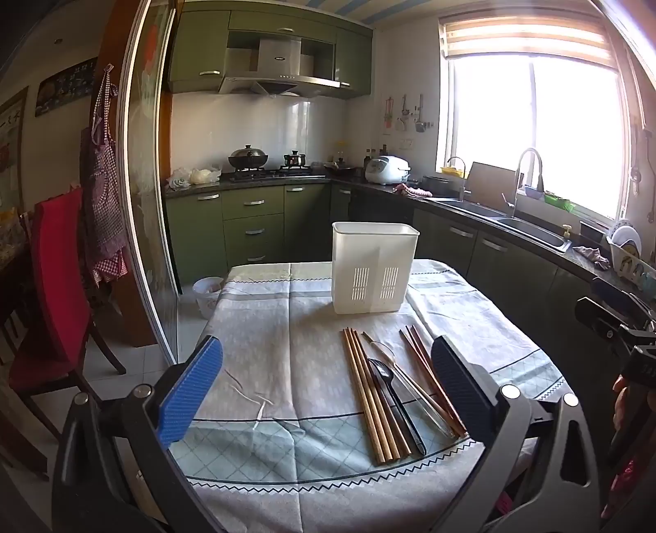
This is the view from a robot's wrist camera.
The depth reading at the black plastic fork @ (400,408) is 0.27 meters.
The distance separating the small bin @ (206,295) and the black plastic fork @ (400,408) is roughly 1.43 meters.
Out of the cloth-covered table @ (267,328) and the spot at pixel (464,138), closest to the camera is the cloth-covered table @ (267,328).
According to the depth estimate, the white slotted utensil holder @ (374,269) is 0.42 meters from the camera.
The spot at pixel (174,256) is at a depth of 1.58 meters.
